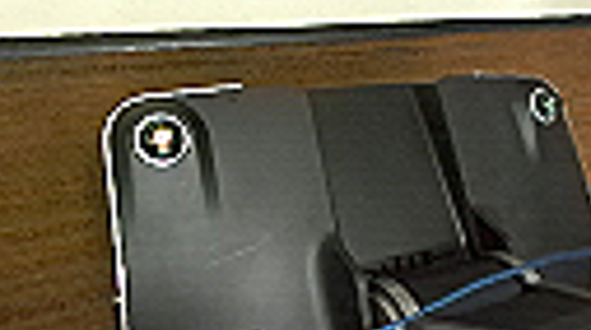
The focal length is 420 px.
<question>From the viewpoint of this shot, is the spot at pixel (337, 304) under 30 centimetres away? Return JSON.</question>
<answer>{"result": false}</answer>
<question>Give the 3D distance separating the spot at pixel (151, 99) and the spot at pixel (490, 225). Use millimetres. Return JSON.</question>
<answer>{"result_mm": 435}</answer>
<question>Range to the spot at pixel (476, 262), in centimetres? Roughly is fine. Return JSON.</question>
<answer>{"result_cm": 44}</answer>
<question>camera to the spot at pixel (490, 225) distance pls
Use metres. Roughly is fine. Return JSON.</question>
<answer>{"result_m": 0.53}</answer>
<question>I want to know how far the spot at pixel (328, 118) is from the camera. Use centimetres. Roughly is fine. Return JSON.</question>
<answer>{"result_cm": 55}</answer>
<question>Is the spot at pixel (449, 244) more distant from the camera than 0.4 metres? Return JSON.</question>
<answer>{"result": true}</answer>
